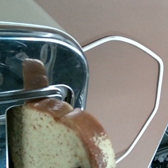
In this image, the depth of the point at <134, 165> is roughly 72.7 cm.
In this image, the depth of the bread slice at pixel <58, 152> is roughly 17.2 cm.
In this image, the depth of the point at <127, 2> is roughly 40.1 cm.
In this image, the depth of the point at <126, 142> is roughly 63.4 cm.
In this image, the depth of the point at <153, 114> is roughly 61.9 cm.
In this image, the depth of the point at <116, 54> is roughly 45.3 cm.
